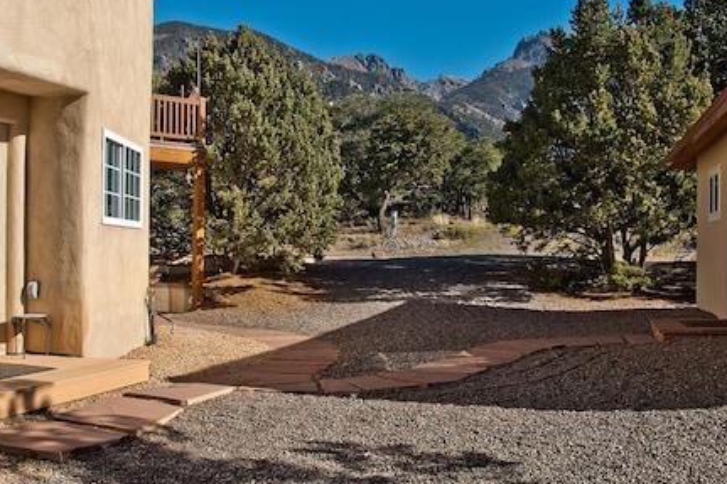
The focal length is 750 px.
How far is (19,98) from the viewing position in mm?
7151

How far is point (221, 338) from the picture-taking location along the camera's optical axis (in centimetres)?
1087

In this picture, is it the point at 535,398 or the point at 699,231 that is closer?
the point at 535,398

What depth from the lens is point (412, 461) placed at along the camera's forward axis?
4.77 metres

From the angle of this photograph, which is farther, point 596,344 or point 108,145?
point 596,344

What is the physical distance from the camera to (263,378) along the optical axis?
25.7ft

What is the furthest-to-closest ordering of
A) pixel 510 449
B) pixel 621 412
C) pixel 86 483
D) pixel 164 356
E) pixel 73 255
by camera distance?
pixel 164 356, pixel 73 255, pixel 621 412, pixel 510 449, pixel 86 483

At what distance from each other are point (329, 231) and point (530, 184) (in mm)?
5146

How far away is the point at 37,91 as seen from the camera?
23.2 ft

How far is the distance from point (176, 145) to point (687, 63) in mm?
13225

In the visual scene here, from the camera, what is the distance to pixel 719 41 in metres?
22.0

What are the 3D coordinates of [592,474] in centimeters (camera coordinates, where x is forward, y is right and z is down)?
(452, 135, 138)

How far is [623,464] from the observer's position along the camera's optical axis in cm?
471

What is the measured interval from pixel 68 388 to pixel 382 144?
1383 inches

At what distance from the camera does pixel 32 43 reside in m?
6.52

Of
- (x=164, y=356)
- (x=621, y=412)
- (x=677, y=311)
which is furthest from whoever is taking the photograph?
(x=677, y=311)

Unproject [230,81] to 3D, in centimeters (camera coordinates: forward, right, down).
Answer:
(1635, -294, -353)

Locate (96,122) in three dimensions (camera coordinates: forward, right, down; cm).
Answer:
(752, -274, -123)

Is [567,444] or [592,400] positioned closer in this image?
[567,444]

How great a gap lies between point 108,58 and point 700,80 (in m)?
14.2

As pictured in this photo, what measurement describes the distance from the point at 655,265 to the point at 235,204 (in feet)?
41.7

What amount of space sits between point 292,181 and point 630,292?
27.0ft

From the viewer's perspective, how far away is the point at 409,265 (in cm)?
2309
